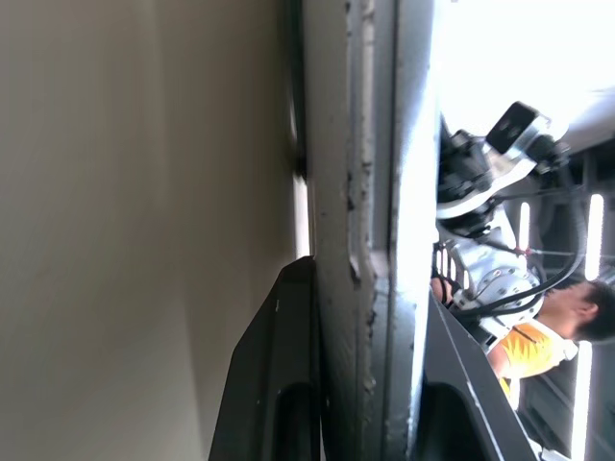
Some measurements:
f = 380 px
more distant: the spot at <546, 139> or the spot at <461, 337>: the spot at <546, 139>
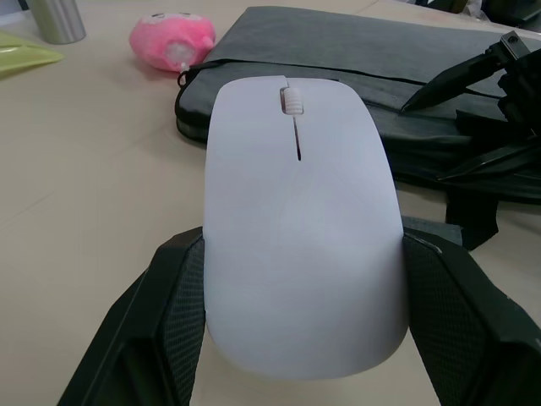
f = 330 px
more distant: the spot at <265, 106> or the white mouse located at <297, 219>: the spot at <265, 106>
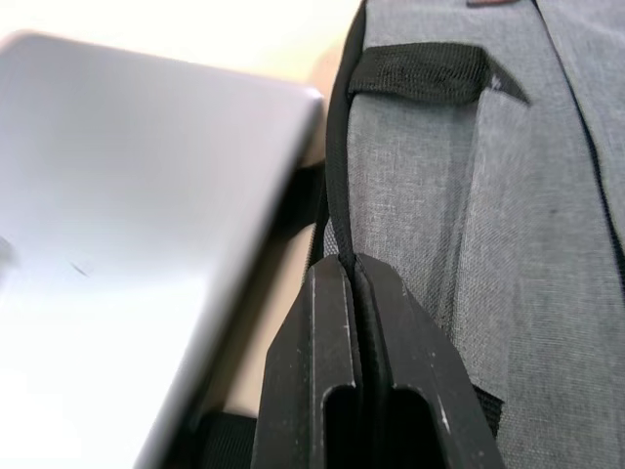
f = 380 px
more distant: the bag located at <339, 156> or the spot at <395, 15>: the spot at <395, 15>
